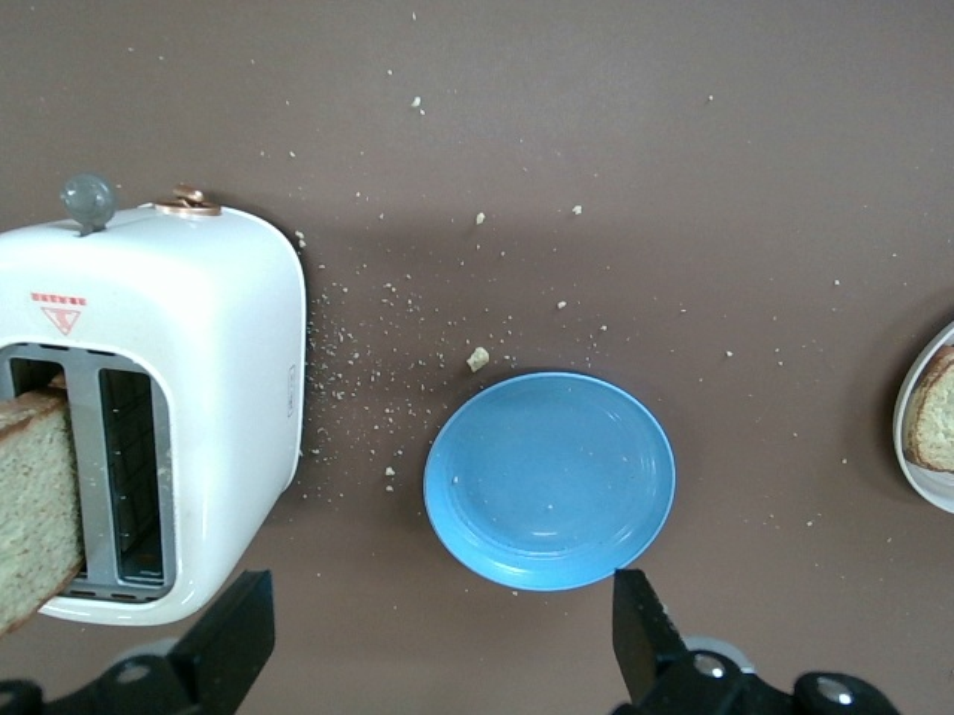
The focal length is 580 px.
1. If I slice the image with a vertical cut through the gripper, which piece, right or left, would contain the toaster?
Left
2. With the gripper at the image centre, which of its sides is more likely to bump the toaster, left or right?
Left
